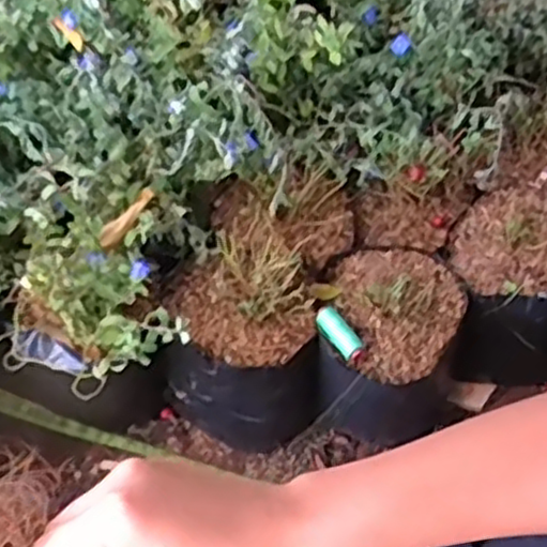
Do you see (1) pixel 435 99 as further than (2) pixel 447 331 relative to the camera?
Yes

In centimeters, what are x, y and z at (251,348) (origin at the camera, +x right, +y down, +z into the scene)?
(-2.0, 7.0, 73.0)

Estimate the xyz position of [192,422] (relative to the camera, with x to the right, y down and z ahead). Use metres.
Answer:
(-0.085, 0.157, 0.828)

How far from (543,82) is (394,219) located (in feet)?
0.957

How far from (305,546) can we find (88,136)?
1.716ft

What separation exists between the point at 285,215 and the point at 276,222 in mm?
11

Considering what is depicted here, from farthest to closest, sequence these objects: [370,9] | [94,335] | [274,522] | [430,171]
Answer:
[370,9] → [430,171] → [94,335] → [274,522]

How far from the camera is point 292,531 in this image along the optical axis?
12.99 inches

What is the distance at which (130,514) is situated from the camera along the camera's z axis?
318 mm

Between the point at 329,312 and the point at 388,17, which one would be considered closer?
the point at 329,312

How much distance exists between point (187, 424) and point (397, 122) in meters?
0.389

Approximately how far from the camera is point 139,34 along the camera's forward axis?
854 mm

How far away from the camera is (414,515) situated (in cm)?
33.2

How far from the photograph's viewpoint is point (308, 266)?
0.817 meters

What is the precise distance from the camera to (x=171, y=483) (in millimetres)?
333

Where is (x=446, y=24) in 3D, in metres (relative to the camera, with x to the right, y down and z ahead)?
(0.178, -0.253, 0.812)

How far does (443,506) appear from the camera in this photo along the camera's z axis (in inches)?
13.08

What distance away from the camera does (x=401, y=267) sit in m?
0.775

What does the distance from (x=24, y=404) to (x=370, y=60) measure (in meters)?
0.496

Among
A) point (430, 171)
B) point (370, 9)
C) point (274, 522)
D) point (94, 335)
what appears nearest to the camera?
point (274, 522)

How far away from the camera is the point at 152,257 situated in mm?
813

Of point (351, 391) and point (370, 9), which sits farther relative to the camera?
point (370, 9)

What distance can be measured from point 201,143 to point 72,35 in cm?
15.3
